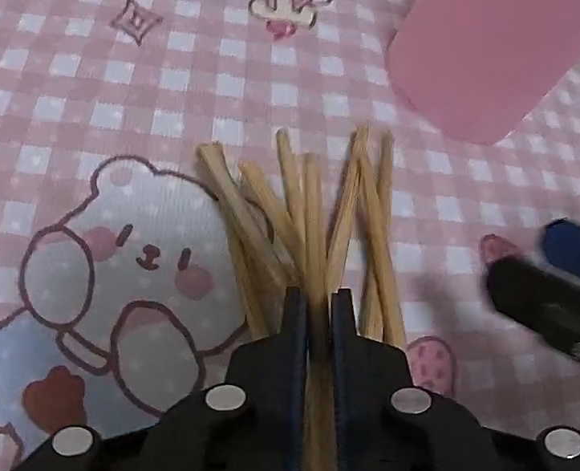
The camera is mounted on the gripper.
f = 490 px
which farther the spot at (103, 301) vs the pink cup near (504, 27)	The pink cup near (504, 27).
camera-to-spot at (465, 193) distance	21.3 centimeters.
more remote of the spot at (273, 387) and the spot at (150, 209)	The spot at (150, 209).
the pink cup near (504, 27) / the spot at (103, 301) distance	17.9 centimeters.
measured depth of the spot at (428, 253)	19.2 centimeters.
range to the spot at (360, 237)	18.5 centimeters.
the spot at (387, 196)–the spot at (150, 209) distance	9.3 centimeters.
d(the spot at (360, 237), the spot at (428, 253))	3.0 centimeters.
